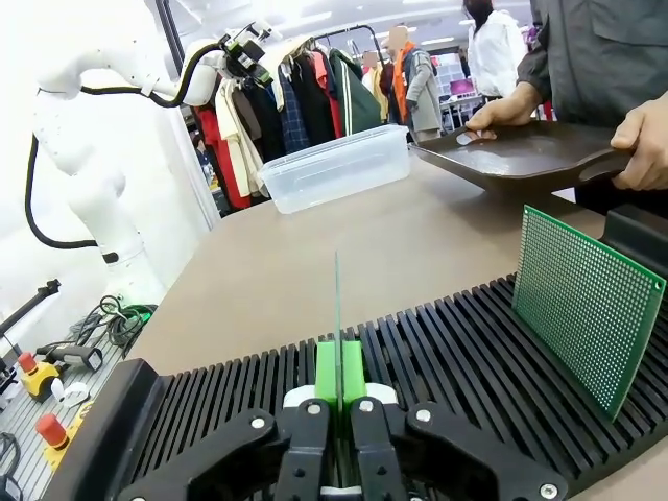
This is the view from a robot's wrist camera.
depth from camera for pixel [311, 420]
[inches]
4.5
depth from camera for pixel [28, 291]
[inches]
40.3
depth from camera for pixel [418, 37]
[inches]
281.9
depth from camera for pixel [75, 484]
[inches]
6.2
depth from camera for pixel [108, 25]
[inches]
27.0
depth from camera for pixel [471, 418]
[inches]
7.1
